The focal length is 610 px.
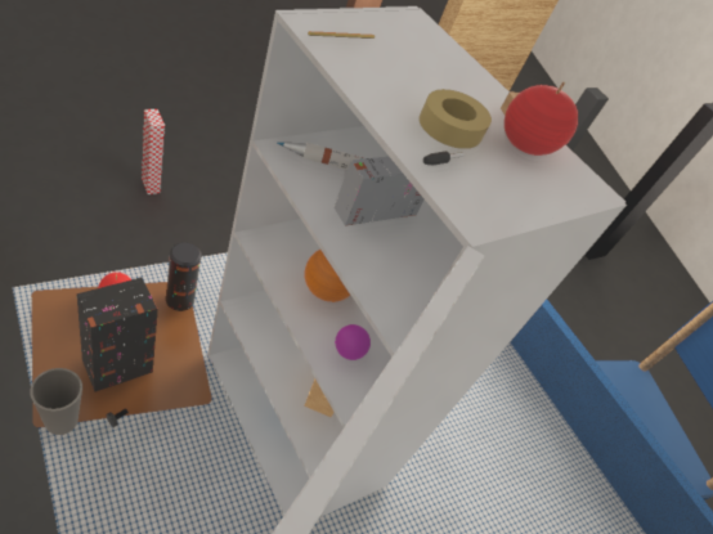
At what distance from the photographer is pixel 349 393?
0.705m

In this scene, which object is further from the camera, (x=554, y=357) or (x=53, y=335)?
(x=554, y=357)

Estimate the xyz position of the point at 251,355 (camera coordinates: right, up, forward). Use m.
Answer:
(-0.154, -0.130, 0.881)

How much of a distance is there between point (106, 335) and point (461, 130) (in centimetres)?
58.7

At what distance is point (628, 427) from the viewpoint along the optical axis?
3.506 feet

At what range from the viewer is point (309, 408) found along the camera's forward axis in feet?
2.796

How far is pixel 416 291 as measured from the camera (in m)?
0.626

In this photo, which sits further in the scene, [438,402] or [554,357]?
[554,357]

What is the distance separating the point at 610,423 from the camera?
109.8 centimetres

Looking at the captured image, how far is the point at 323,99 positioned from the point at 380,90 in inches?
6.98

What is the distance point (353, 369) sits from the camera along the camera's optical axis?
0.728m

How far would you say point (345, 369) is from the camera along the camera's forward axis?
725 mm

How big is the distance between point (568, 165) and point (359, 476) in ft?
1.652

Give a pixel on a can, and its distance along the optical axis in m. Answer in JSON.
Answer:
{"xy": [183, 276], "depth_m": 1.010}

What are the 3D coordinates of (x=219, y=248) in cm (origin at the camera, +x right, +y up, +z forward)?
(-55.4, 7.3, 242.4)

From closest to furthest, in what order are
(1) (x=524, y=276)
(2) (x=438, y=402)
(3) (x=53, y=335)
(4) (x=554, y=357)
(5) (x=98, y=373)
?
(1) (x=524, y=276) → (2) (x=438, y=402) → (5) (x=98, y=373) → (3) (x=53, y=335) → (4) (x=554, y=357)

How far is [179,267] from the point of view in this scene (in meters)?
0.994

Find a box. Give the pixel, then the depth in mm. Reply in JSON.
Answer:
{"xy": [117, 332], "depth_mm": 852}

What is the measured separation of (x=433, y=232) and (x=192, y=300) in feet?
1.805
